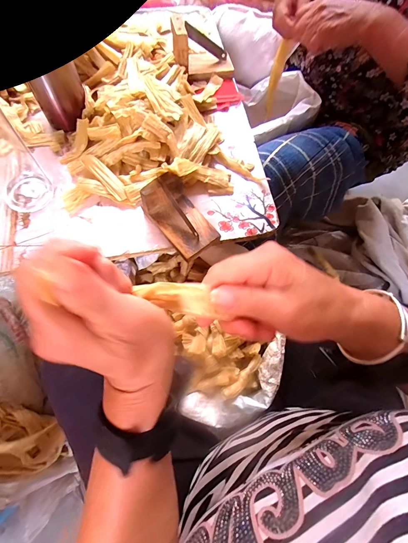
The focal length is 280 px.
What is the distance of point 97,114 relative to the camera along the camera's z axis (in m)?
0.466

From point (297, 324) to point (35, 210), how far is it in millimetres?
406

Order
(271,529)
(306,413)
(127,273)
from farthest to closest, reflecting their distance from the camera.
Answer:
(127,273), (306,413), (271,529)

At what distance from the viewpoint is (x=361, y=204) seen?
2.656ft

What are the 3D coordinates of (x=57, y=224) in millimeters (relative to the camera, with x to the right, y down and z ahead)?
(-212, -69, 411)

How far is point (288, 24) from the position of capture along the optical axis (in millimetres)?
495

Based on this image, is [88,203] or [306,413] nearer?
[306,413]

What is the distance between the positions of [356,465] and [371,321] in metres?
0.096

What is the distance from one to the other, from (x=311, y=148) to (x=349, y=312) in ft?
1.407

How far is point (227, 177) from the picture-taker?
0.440 metres

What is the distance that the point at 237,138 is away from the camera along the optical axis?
485 millimetres

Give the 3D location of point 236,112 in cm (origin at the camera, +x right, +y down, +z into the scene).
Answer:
(5.8, -28.4, 50.7)

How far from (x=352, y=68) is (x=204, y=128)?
344mm

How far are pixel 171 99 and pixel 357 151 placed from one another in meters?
0.389

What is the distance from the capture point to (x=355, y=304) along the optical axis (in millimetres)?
201

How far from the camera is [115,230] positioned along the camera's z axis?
0.413 meters

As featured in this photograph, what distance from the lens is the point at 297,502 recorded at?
0.178m

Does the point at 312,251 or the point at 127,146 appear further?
the point at 312,251

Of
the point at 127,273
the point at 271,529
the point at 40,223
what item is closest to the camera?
the point at 271,529

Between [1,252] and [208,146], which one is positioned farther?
[208,146]

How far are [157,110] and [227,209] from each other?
184mm

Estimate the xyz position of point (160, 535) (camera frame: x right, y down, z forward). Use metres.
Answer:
(-0.032, 0.196, 0.210)

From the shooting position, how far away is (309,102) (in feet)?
2.001
